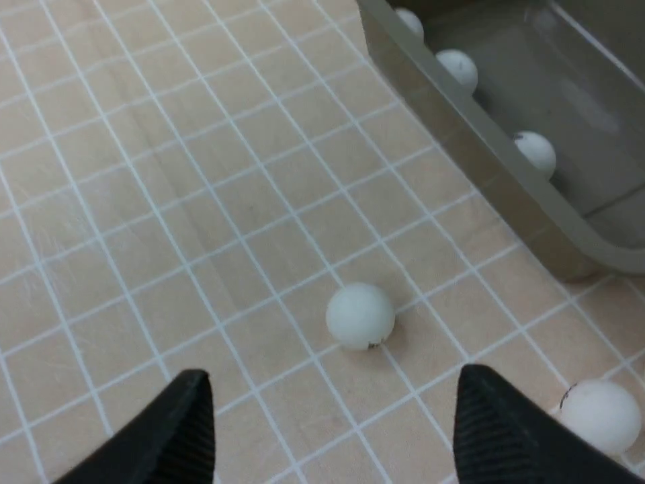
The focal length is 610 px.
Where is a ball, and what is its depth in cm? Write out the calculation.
Pixel: (361, 313)
Edge pixels: (326, 316), (394, 316)
Size in the image = 394 − 326 = 68 px
Actual size ≈ 3.9 cm
Distance from the camera = focal length × actual size / size in the image = 610 × 3.9 / 68 = 35.0 cm
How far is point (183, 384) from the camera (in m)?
0.106
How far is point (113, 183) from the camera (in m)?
0.418
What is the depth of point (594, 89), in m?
0.465
